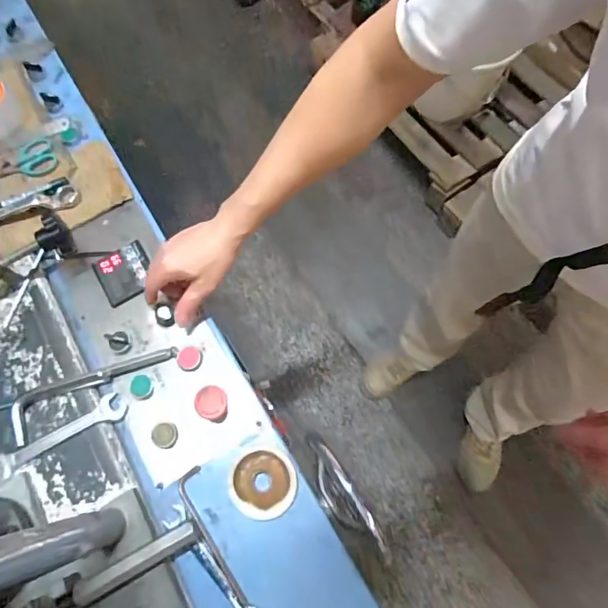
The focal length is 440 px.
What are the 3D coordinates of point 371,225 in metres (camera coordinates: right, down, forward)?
(0.215, -0.262, 1.478)

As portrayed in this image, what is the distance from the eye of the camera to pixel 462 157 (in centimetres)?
141.3

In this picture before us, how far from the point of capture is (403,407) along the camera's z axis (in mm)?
1267

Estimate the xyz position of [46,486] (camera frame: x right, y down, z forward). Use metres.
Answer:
(-0.295, 0.208, 0.479)

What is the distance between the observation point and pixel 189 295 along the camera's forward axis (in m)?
0.507

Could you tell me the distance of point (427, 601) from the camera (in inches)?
44.14

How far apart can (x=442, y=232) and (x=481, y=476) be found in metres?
0.721

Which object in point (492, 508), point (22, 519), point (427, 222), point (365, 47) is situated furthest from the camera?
point (427, 222)

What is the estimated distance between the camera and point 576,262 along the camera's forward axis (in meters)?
0.502

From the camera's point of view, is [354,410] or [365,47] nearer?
[365,47]

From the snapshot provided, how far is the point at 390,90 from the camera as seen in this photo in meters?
0.408

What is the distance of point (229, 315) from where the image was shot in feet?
4.439

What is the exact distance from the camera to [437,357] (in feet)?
3.907

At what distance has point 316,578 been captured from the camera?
47.3 cm

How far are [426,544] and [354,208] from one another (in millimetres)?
984

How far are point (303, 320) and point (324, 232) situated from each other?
1.021 feet

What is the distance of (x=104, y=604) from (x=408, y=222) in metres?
1.300

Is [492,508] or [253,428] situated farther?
[492,508]

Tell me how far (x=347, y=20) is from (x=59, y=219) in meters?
1.393

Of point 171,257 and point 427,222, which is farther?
point 427,222

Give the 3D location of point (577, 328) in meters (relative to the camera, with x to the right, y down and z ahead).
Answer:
(0.371, 0.033, 0.645)

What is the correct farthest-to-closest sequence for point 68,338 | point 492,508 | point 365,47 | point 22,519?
point 492,508 → point 68,338 → point 22,519 → point 365,47

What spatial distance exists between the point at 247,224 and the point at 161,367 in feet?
0.673
